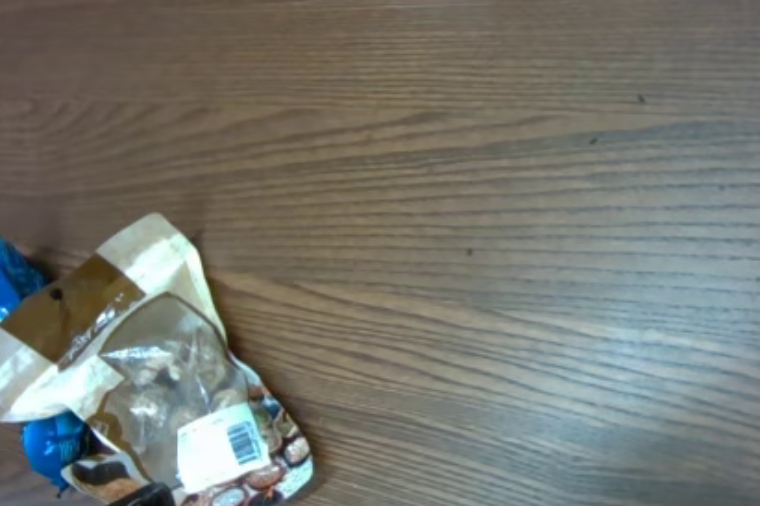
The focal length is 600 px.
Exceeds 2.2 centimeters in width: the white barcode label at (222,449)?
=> Yes
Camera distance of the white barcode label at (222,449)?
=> 34.9 centimeters
